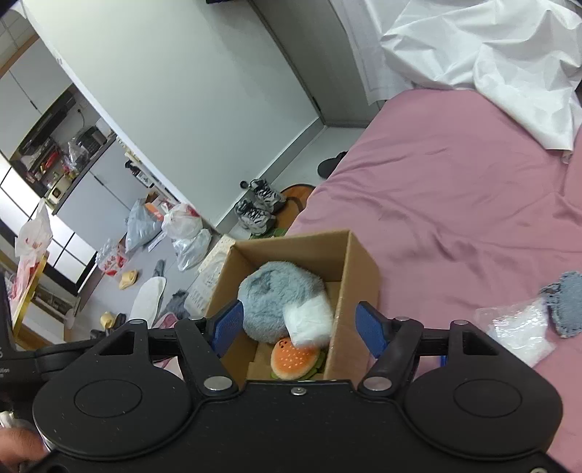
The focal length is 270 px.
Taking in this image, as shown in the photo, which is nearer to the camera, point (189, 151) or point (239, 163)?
point (189, 151)

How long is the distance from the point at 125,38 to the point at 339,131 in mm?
1249

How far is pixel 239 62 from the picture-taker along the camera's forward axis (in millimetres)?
1126

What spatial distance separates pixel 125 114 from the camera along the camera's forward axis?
2.914ft

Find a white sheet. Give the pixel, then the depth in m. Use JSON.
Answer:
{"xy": [491, 58], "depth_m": 0.361}

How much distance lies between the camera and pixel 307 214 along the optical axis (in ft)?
1.405

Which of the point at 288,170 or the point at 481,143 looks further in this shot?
the point at 288,170

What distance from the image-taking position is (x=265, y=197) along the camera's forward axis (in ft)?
4.045

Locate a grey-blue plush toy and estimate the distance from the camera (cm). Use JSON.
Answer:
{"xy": [273, 295], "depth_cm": 27.1}

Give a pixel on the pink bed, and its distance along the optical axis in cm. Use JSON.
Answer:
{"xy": [455, 189], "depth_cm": 31.0}

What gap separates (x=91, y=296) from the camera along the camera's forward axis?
1.958 metres

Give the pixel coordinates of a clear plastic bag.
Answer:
[517,329]

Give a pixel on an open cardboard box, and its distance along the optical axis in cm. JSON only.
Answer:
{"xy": [358, 269], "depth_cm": 23.5}

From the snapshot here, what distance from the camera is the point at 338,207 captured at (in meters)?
0.399

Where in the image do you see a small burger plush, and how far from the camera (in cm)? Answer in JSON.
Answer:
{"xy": [295, 360], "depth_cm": 25.6}

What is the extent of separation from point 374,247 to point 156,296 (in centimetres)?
136.5

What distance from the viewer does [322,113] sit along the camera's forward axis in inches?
60.05

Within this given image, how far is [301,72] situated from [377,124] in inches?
43.65

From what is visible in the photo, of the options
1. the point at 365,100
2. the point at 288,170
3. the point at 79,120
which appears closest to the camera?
the point at 365,100

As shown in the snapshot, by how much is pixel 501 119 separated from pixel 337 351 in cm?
43.9

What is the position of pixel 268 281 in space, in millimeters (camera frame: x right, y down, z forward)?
(-33, 44, 289)

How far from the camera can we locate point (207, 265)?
125.2cm

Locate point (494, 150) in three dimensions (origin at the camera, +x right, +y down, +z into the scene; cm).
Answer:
(28.8, -13.2, 30.7)
